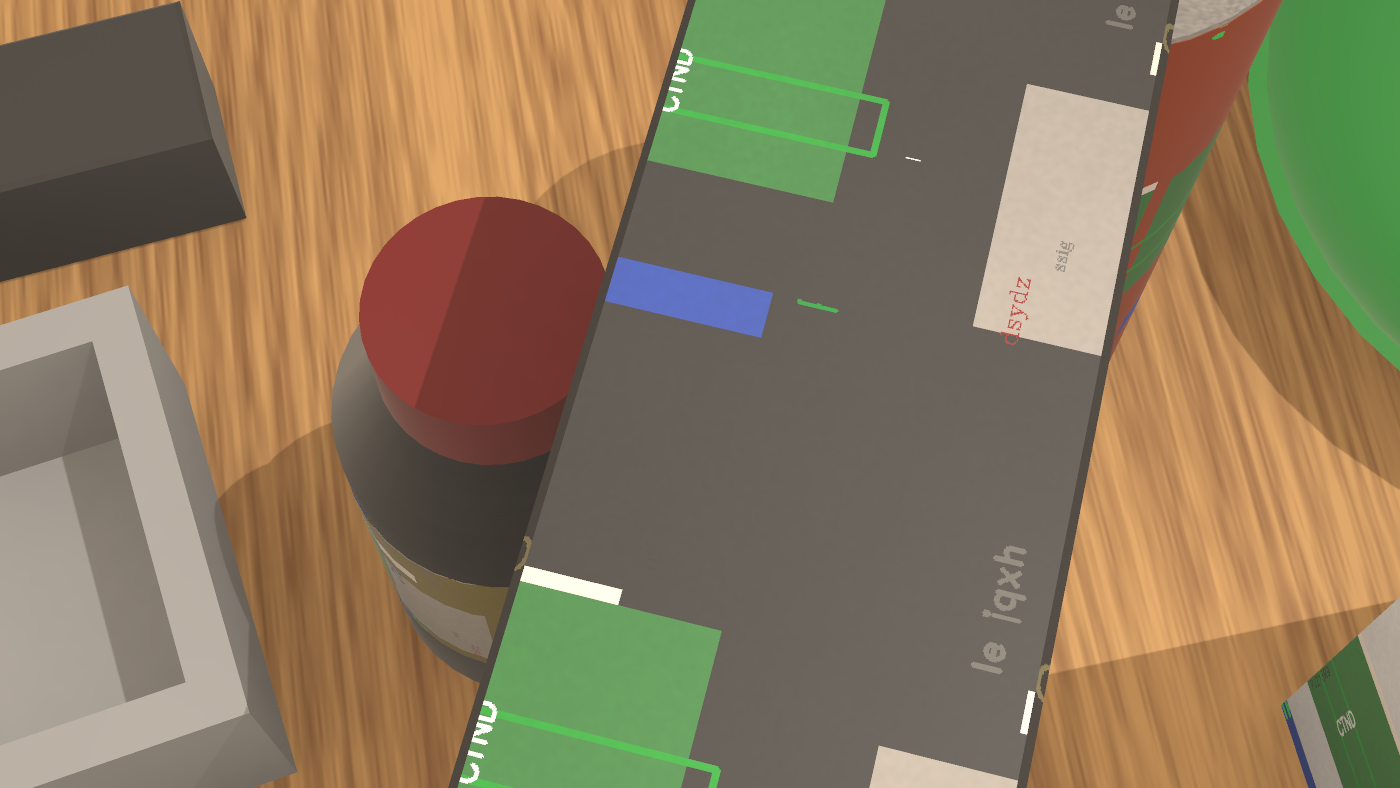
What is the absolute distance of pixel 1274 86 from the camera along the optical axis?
0.337 metres

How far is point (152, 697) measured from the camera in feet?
0.920

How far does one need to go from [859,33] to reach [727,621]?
0.175 ft

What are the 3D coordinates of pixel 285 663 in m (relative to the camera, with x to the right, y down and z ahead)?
(-0.065, 0.042, 0.321)

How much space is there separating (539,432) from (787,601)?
0.303 ft

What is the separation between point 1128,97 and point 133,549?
0.671 ft

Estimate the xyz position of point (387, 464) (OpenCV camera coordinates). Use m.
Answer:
(-0.039, 0.009, 0.256)

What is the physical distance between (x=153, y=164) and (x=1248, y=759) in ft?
0.645

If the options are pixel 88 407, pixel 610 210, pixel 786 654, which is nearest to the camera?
pixel 786 654

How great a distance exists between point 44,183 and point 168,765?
9.7 cm

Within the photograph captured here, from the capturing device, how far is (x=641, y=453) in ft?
0.522

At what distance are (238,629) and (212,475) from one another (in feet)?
0.137

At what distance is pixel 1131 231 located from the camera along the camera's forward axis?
16.8 centimetres

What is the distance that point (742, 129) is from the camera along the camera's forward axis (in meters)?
0.170

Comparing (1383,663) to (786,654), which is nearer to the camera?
(786,654)

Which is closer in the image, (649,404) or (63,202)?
(649,404)

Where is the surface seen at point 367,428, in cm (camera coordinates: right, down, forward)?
(-4.2, 0.4, 25.7)

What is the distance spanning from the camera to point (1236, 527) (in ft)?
1.086

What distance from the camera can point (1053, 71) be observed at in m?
0.173

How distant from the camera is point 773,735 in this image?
151 mm

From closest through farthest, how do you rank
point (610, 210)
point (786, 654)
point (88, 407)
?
point (786, 654), point (88, 407), point (610, 210)

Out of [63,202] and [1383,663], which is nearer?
[1383,663]

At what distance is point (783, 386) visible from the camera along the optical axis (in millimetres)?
162
